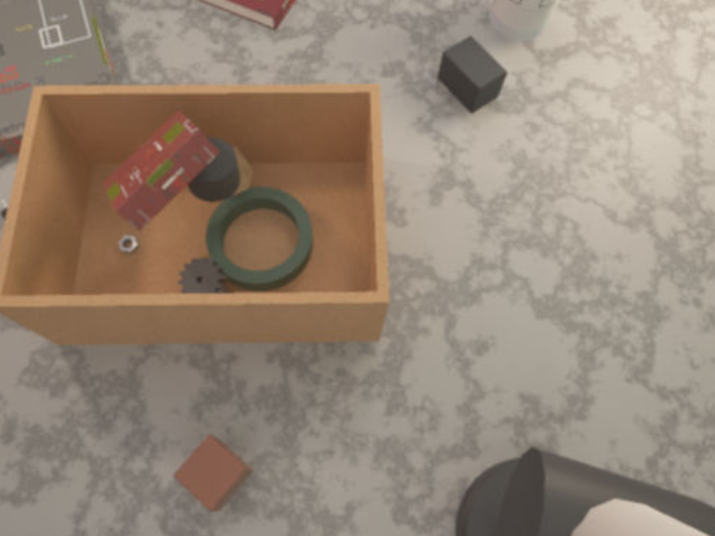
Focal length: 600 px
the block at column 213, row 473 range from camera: 481 mm
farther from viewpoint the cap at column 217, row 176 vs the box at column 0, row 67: the box
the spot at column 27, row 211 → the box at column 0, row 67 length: 237 mm
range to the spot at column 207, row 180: 512 mm
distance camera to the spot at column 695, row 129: 661 mm
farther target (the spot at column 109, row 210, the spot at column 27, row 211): the spot at column 109, row 210
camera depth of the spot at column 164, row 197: 474 mm
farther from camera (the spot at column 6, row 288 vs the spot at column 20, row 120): the spot at column 20, row 120
